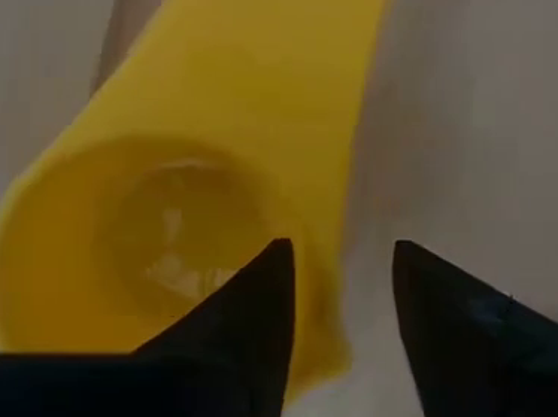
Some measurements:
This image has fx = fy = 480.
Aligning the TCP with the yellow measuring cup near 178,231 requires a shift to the left.
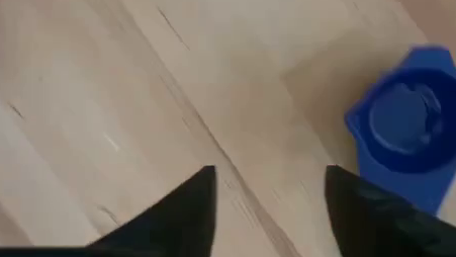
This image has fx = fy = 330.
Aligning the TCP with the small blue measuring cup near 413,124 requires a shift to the right.
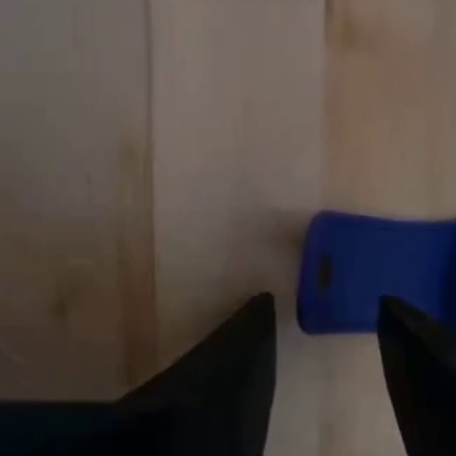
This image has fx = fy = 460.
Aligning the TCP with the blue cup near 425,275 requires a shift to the right.
